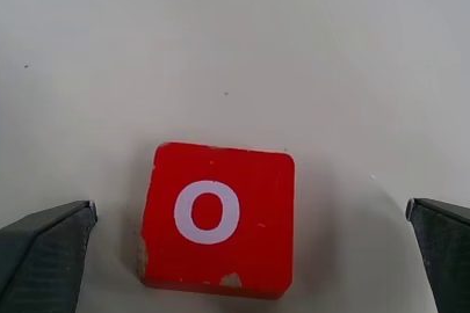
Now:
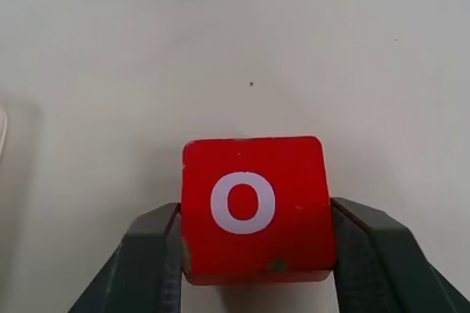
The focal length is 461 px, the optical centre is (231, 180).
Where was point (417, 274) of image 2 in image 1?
on the gripper
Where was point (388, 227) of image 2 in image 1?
on the gripper
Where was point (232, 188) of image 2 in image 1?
moved
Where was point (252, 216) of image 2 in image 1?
moved
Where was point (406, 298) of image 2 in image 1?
on the gripper
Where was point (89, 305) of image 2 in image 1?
on the gripper
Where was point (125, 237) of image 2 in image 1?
on the gripper
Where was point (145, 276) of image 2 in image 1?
on the gripper
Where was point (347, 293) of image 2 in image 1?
on the gripper
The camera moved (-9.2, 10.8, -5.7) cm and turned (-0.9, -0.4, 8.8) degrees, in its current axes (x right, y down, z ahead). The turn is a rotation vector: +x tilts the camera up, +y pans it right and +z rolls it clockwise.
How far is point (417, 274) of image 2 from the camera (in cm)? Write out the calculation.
Same point in image 1: it moves with the camera, so can't triangulate
Estimated depth ≈ 6.8 cm
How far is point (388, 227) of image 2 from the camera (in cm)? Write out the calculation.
Same point in image 1: it moves with the camera, so can't triangulate
Estimated depth ≈ 7.7 cm
